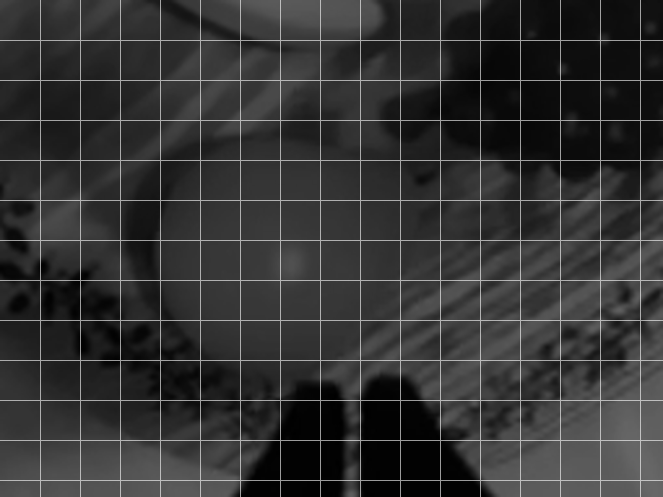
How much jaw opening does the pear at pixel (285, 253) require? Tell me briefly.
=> A gripper closing on the pear at pixel (285, 253) needs an opening of about 7.0 centimeters.
